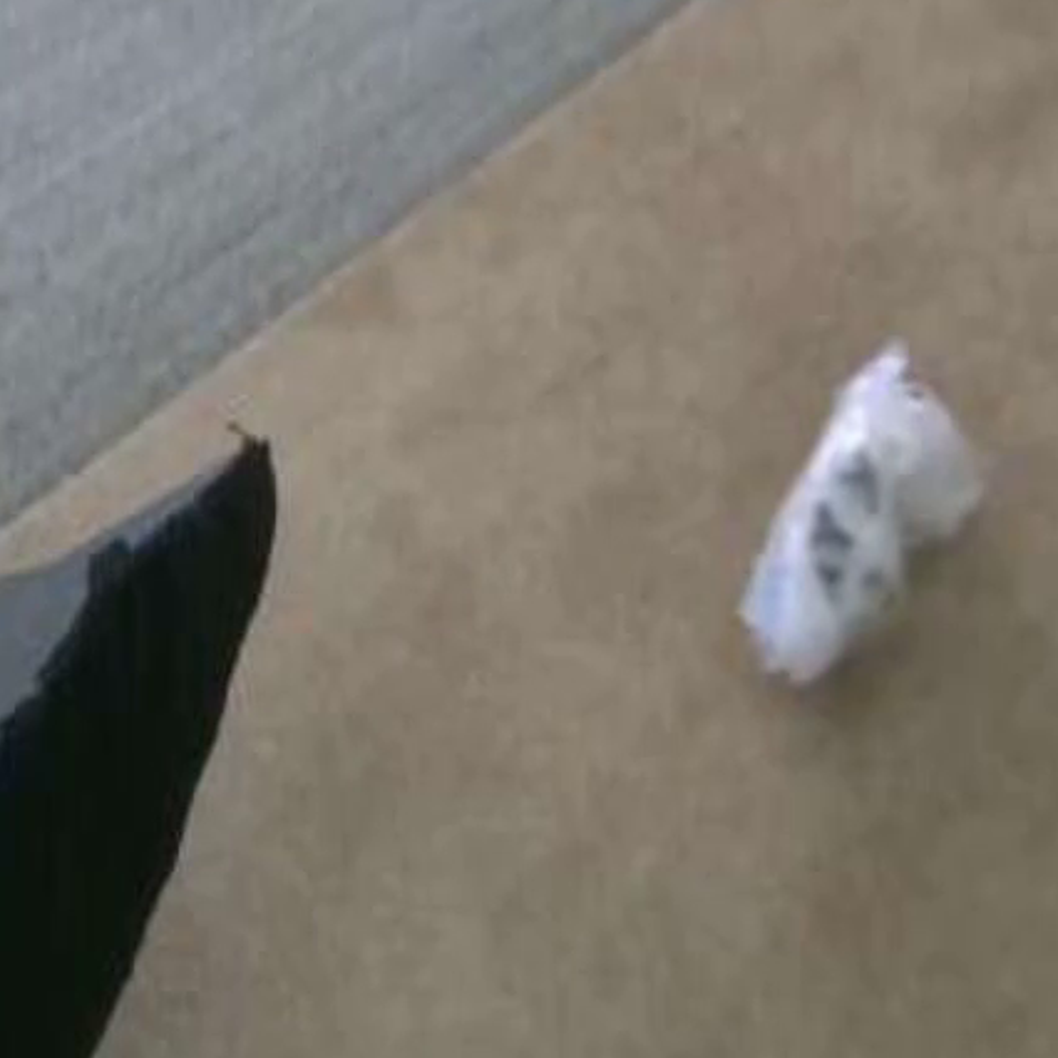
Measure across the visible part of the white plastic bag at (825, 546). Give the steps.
Actual span ≈ 12.1 cm
Endpoints: (753, 633), (942, 408)
Span in the image = √((942 - 753)² + (633 - 408)²) = 294 px
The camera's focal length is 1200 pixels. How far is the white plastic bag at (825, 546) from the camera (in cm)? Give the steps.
Depth = focal length · actual span / span in the image = 1200 · 12.1 / 294 = 49.4 cm
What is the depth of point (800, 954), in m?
0.451
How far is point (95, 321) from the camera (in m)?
0.768
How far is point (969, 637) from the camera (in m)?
0.530
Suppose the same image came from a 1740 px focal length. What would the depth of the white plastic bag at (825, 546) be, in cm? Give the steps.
Depth = focal length · actual span / span in the image = 1740 · 12.1 / 294 = 71.6 cm
